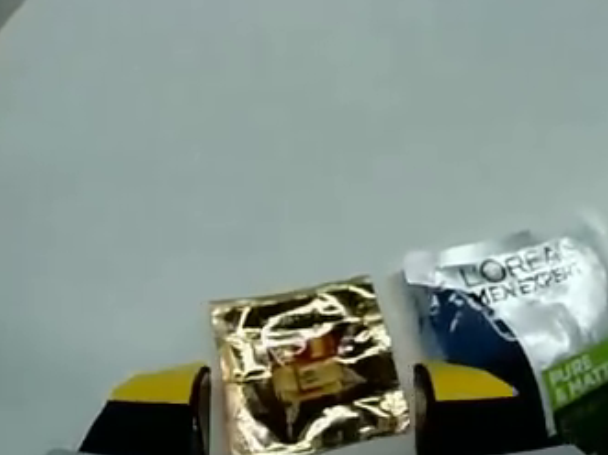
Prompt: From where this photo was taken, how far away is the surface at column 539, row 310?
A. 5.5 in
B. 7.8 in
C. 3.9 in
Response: A. 5.5 in

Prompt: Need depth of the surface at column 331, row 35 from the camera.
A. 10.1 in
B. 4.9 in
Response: A. 10.1 in

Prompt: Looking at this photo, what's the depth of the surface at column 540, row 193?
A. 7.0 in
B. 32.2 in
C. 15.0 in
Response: A. 7.0 in

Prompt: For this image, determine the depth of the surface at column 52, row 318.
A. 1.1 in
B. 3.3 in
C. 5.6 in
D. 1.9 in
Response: C. 5.6 in

